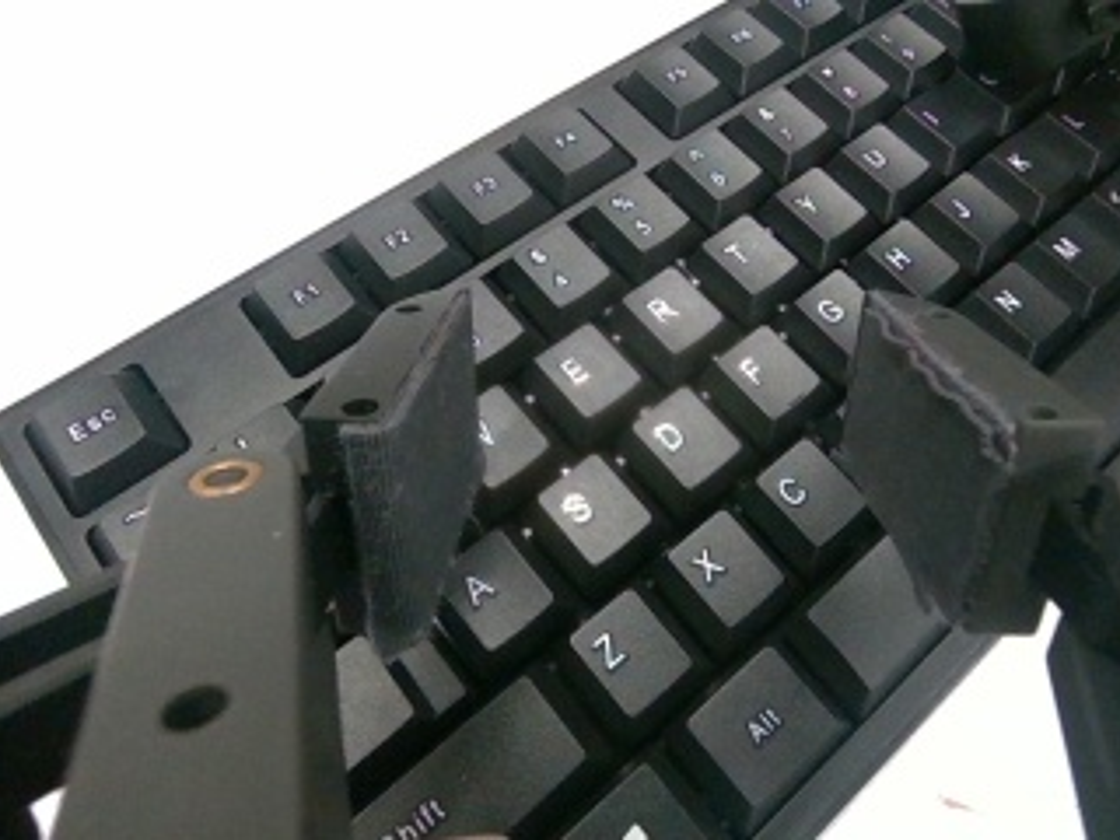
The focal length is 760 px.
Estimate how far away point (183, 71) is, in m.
0.176
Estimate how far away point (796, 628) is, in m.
0.111
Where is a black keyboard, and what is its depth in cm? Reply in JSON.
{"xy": [687, 659], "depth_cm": 10.8}
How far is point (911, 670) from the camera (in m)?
0.113
